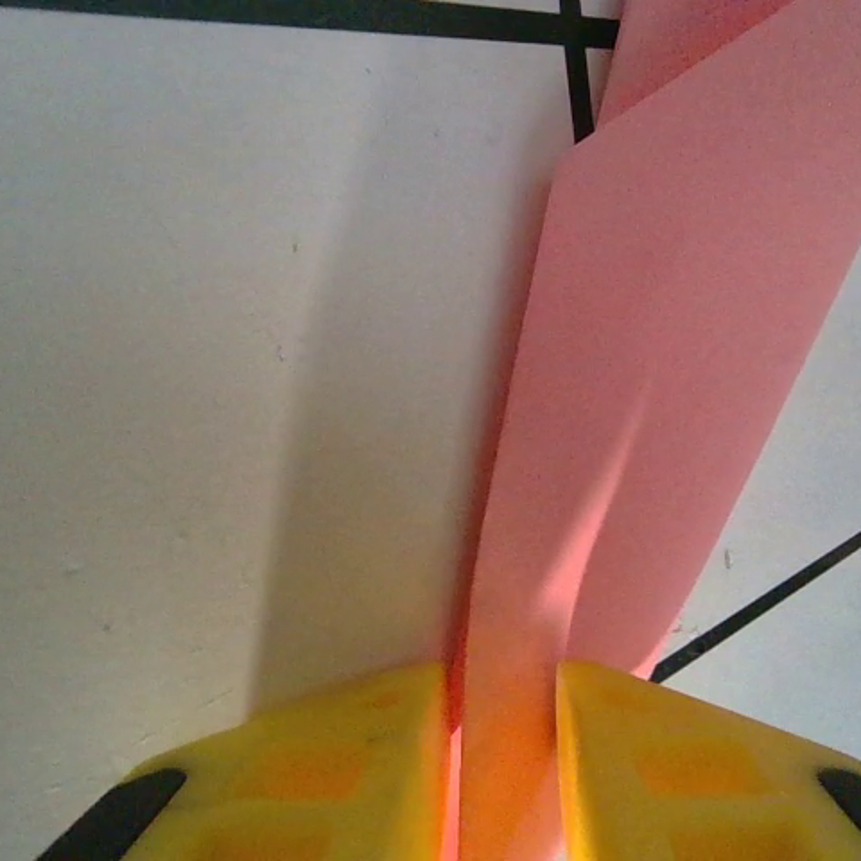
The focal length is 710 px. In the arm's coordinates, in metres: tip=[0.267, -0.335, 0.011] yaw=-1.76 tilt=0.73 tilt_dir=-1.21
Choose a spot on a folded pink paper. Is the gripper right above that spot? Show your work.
Folded pink paper: pixel (704, 323)
Going straight down, the gripper lands at: (491, 689)
Error right in the picture ~ 0.041 m
Error up in the picture ~ 0.050 m
Picture right, in the arm's axes = (cos(yaw), sin(yaw)) = (cos(-1.76), sin(-1.76)) = (-0.188, -0.982)
Picture up, in the arm's axes = (-sin(yaw), cos(yaw)) = (0.982, -0.188)
Move = error right * picture right + error up * picture up = 0.041 * (-0.188, -0.982) + 0.050 * (0.982, -0.188) = (0.041, -0.050) m
New position = tip + move = (0.267, -0.335) + (0.041, -0.050) = (0.308, -0.385) m
Length of the move = sqrt(0.041**2 + (-0.050)**2) = 0.065 m
Lined up (within 0.02 m)? 0.065 >= 0.02, so no
